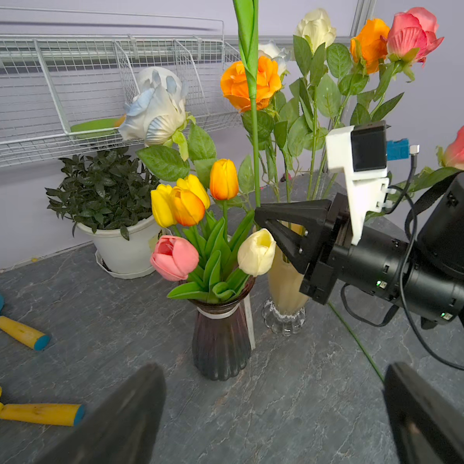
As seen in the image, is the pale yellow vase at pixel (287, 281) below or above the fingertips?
The pale yellow vase at pixel (287, 281) appears above the fingertips in the image.
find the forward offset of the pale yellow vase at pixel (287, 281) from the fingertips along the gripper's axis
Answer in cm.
Approximately 26.7 centimetres.
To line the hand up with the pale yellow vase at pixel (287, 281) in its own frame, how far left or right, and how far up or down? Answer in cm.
It's 2.8 centimetres to the right and 16.6 centimetres down.
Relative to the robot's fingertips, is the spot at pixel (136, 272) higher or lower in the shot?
In the shot, the spot at pixel (136, 272) appears higher than the robot's fingertips.
